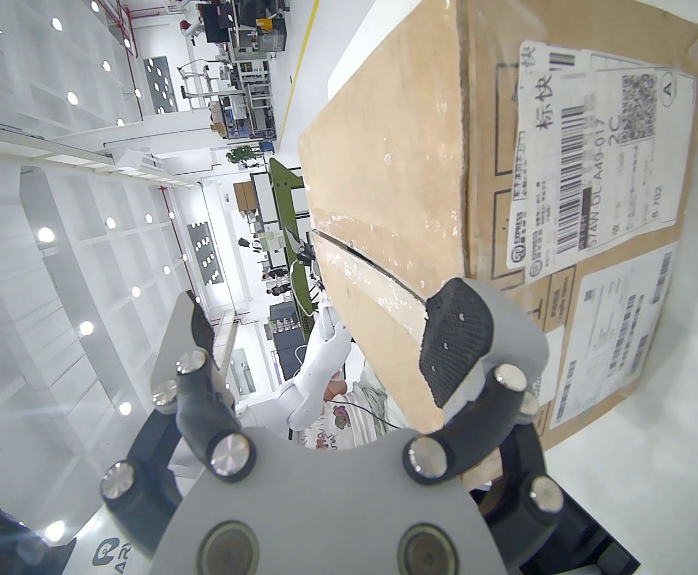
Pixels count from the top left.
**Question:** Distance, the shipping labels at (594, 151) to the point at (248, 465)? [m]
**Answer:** 0.15

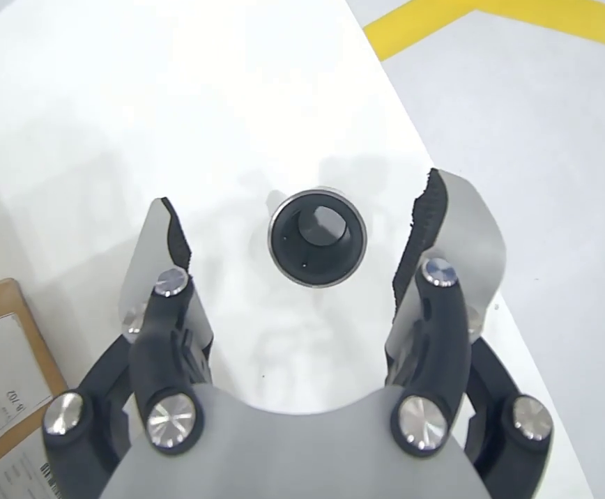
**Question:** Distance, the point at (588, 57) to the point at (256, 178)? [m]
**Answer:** 0.92

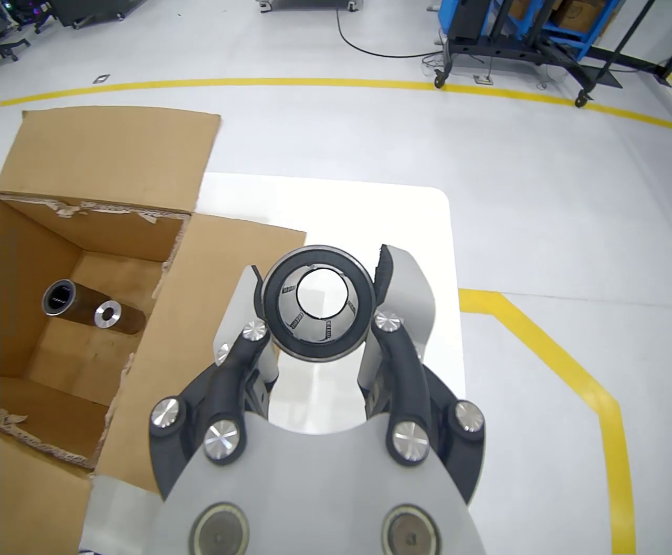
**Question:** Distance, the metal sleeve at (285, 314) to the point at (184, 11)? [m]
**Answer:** 3.82

